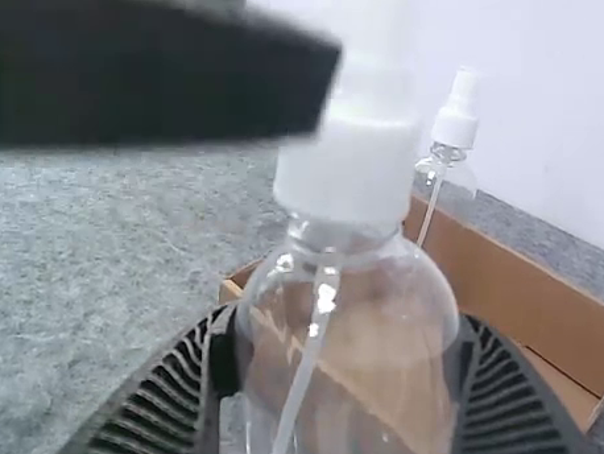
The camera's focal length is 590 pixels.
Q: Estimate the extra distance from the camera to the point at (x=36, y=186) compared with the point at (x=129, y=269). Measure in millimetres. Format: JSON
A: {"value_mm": 54}
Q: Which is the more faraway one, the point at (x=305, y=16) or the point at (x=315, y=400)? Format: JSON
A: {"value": "point at (x=305, y=16)"}
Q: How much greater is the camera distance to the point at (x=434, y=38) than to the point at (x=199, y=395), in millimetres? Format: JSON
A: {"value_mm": 387}
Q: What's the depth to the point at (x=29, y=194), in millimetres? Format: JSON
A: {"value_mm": 399}
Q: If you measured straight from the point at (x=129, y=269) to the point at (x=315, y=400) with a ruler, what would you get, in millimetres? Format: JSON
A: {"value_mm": 264}
